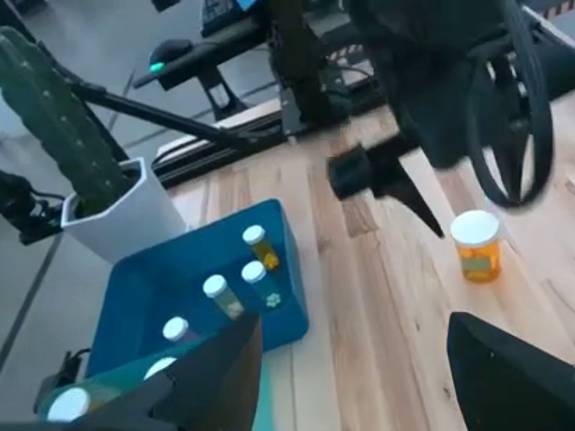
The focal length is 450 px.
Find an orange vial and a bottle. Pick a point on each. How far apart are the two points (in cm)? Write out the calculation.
Orange vial: pixel (472, 230), depth ≈ 43.3 cm
Bottle: pixel (255, 232), depth ≈ 55.9 cm
Difference in the image plane ≈ 22.3 cm
Depth difference = 55.9 - 43.3 = 12.6 cm
Distance = √(difference in the image plane² + depth difference²) = √(22.3² + 12.6²) = 25.6 cm
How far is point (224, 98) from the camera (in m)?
3.01
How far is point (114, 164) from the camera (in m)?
0.61
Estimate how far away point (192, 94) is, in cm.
317.3
